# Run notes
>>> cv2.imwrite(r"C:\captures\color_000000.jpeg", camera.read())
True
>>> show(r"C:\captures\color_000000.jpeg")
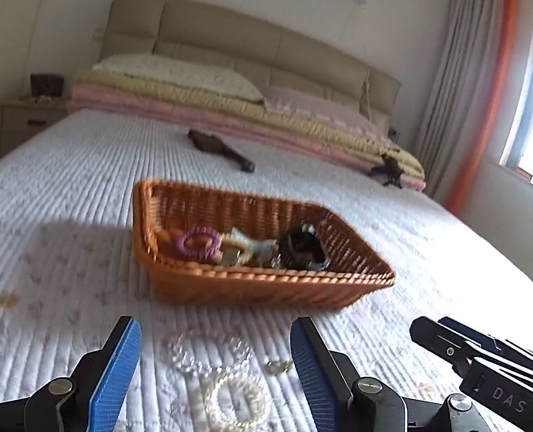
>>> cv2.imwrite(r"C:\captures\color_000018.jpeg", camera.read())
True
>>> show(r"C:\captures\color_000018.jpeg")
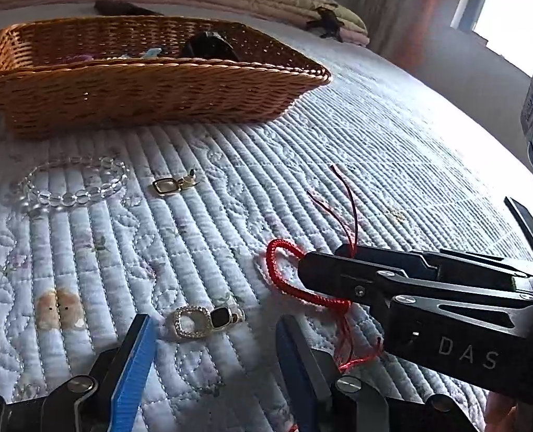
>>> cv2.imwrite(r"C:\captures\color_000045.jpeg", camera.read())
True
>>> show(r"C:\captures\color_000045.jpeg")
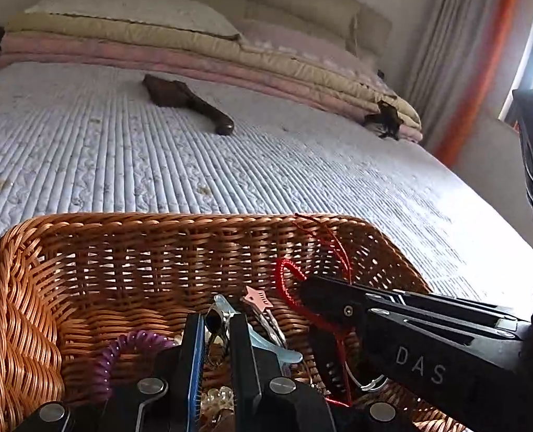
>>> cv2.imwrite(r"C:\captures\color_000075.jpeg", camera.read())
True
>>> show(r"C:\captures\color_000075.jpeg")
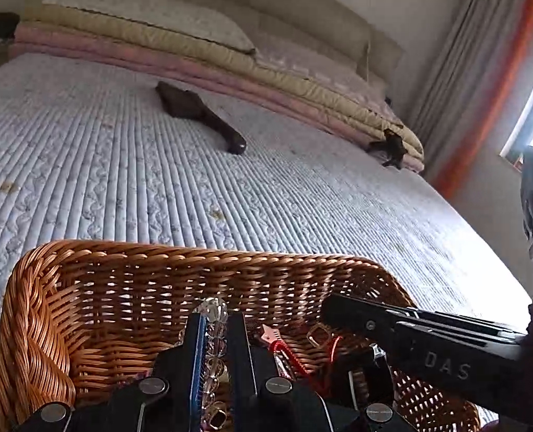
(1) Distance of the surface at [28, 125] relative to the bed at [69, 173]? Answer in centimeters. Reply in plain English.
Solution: Roughly 14.1 centimetres in a straight line.
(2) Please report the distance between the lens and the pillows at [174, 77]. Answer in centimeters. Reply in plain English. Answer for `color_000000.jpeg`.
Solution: About 115.6 centimetres from the camera.
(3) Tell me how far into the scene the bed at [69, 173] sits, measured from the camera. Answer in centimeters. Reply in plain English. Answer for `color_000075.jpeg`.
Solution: It's 29.5 centimetres away.
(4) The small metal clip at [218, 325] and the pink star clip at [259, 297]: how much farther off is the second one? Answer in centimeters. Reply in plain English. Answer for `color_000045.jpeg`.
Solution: Approximately 3.7 centimetres.
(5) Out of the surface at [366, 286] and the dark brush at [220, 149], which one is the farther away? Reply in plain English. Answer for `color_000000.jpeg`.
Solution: That would be the dark brush at [220, 149].
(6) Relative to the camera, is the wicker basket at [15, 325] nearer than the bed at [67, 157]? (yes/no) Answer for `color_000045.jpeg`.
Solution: Yes.
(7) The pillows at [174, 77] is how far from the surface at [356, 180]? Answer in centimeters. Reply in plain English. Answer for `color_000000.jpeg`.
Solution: ~81.7 centimetres
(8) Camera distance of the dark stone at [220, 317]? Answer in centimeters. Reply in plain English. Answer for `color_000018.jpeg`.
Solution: The dark stone at [220, 317] sits about 13.3 centimetres away.
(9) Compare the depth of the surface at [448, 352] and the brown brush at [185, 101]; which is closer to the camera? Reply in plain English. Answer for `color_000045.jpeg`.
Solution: Should be the surface at [448, 352].
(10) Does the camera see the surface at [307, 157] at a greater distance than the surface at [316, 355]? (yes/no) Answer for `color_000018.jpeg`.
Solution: Yes.
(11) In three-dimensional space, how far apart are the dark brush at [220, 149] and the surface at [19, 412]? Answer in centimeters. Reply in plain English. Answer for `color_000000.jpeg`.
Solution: The distance is about 86.8 centimetres.
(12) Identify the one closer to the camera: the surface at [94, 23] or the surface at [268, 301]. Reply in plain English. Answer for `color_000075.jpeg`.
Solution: The surface at [268, 301] is nearer the lens.
